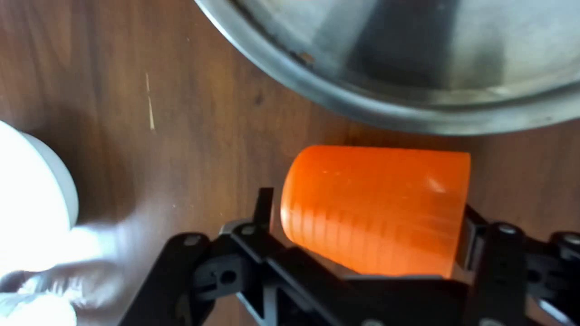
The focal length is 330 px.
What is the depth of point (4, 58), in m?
0.276
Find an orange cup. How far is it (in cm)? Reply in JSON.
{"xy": [376, 195], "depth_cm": 15.7}
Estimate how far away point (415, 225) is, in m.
0.147
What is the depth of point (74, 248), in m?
0.325
